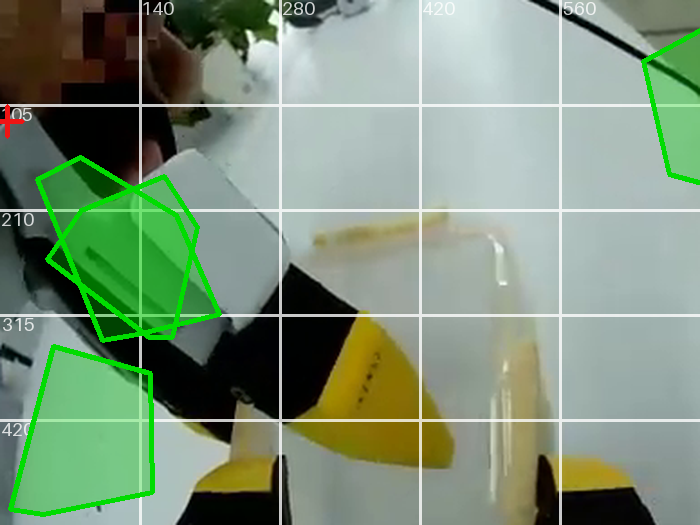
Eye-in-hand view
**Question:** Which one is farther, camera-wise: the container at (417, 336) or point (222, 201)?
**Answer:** container at (417, 336)

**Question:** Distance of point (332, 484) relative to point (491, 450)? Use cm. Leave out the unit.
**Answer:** 8.9

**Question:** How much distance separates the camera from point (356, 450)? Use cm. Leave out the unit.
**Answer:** 8.3

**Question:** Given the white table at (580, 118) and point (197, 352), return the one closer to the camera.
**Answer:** point (197, 352)

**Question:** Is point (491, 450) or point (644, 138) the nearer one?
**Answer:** point (491, 450)

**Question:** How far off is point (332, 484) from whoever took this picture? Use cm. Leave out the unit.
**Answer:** 18.4

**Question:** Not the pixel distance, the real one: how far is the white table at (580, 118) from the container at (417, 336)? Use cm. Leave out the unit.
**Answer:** 19.0

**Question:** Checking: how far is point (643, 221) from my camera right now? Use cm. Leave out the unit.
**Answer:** 16.4

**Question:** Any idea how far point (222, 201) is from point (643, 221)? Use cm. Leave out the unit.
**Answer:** 20.7

